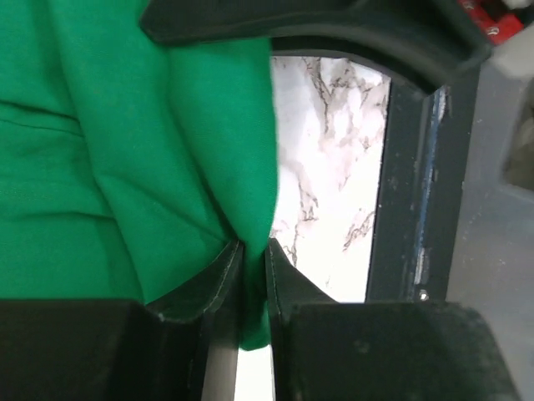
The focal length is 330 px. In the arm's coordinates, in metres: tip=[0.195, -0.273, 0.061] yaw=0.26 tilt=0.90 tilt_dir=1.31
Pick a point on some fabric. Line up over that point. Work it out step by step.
Fabric: at (138, 145)
Where the gripper would land: (214, 227)
Offset right in the picture ≈ -0.046 m
Offset up in the picture ≈ 0.045 m
Picture right, in the arm's axes = (cos(yaw), sin(yaw)) = (cos(0.26), sin(0.26)) = (0.966, 0.257)
Picture up, in the arm's axes = (-sin(yaw), cos(yaw)) = (-0.257, 0.966)
Move = offset right · picture right + offset up · picture up = -0.046 · (0.966, 0.257) + 0.045 · (-0.257, 0.966) = (-0.056, 0.032) m
Goal = tip + move = (0.195, -0.273) + (-0.056, 0.032) = (0.139, -0.241) m
Length of the move = √((-0.056)² + 0.032²) = 0.064 m
Lined up before the move (within 0.02 m)? 0.064 ≥ 0.02, so no
